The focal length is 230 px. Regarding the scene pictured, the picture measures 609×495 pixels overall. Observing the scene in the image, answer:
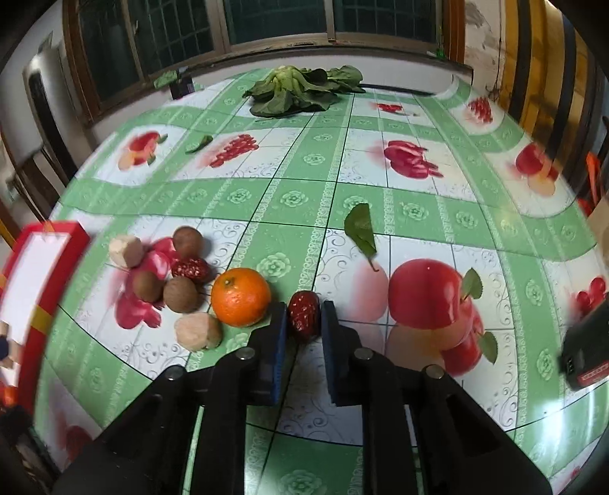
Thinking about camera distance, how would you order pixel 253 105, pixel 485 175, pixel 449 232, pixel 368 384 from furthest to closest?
pixel 253 105
pixel 485 175
pixel 449 232
pixel 368 384

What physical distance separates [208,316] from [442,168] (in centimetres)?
25.9

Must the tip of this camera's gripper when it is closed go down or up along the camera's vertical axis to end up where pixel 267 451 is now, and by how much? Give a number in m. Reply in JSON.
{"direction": "down", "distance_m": 0.060}

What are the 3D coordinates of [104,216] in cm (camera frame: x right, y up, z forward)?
(-26.2, 4.7, 22.7)

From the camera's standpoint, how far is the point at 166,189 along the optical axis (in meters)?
0.233

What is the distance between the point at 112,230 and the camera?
0.204m

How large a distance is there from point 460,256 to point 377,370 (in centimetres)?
11.9

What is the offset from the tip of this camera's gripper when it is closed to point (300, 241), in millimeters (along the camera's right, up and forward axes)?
(-2, 43, 33)

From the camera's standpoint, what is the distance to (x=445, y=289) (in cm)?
12.7

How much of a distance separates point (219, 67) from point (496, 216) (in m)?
1.400

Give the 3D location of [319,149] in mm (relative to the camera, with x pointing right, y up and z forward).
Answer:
(19, 113, 244)

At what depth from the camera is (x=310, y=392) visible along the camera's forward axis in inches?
3.99

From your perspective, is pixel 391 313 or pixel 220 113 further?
pixel 220 113

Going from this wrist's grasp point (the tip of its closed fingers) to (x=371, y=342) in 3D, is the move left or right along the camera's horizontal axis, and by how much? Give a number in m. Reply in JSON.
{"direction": "right", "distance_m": 0.036}

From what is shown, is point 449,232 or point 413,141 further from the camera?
point 413,141

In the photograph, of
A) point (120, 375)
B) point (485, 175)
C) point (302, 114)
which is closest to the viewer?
point (120, 375)

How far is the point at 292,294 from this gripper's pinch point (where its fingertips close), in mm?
15

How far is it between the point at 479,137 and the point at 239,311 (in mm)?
408

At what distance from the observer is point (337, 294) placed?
135mm

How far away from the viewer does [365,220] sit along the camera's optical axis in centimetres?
16.5

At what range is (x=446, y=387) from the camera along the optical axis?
5.8 cm

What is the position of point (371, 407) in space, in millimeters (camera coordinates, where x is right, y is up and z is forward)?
(20, -45, 54)

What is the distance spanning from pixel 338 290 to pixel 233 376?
0.278 feet

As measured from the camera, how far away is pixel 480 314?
112 millimetres

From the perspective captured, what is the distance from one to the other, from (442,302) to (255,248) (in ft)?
0.426

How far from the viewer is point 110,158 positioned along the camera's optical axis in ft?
0.924

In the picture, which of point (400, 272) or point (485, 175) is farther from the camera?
point (485, 175)
